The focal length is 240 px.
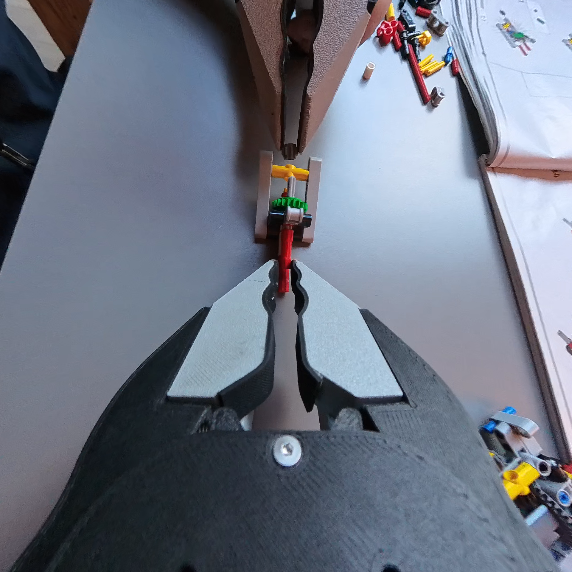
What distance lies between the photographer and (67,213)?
150 mm

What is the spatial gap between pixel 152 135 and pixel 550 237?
31.6 cm

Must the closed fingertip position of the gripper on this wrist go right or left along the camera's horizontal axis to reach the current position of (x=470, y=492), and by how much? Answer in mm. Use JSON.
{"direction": "right", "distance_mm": 37}

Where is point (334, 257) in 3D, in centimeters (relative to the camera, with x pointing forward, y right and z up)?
(16.9, 3.4, 2.0)

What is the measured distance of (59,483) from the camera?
120 mm

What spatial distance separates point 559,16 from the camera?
268 mm

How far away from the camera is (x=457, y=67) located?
22.8cm

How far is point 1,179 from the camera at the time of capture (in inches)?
6.62

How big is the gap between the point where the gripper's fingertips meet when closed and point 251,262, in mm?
24

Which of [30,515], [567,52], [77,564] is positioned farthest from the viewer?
[567,52]

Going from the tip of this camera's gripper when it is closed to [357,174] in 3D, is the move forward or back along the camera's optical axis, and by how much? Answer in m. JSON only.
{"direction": "forward", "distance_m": 0.035}

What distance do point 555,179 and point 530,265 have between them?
0.313 feet

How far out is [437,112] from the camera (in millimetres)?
215

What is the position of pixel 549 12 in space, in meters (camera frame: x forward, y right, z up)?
(0.268, 0.294, 0.306)

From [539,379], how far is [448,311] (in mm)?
78

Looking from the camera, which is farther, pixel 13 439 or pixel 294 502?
pixel 13 439

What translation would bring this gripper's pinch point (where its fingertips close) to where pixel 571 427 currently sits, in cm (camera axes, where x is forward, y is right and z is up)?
(0.5, 18.8, -10.7)

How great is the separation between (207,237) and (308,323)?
10.4 centimetres

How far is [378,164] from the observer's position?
0.193 metres

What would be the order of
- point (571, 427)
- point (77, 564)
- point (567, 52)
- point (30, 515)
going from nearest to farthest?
point (77, 564)
point (30, 515)
point (571, 427)
point (567, 52)

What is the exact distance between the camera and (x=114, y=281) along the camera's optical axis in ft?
0.476

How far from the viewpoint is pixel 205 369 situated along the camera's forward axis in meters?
0.071

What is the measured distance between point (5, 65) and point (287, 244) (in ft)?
0.773

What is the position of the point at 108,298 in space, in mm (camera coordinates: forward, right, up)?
(143, -106, -8)

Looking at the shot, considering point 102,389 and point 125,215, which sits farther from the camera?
point 125,215

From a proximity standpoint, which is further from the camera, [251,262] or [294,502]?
[251,262]

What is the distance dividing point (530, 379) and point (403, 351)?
167 millimetres
